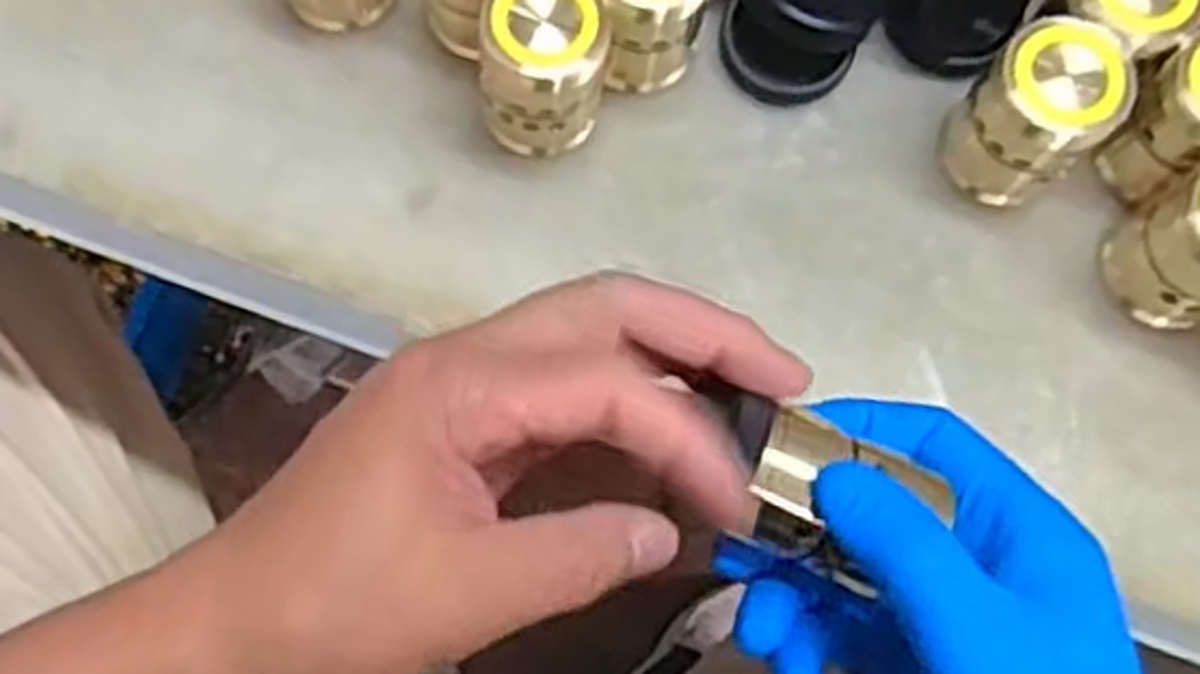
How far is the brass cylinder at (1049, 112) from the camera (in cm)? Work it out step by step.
Opposite edges: (945, 179), (1123, 43)
True size ~ 6.9 cm
Apparent size = sqrt((1123 - 945)**2 + (179 - 43)**2) = 224 px
Focal length ~ 1340 px
Depth = focal length * true size / apparent size = 1340 * 6.9 / 224 = 41.3 cm
